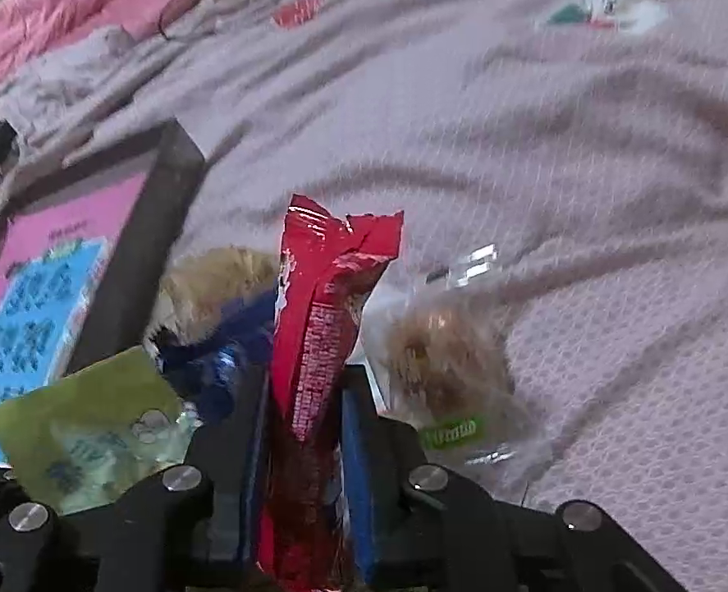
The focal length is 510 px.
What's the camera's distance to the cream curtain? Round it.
The camera can't see the cream curtain from here.
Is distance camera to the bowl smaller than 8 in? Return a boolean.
This photo doesn't show any bowl.
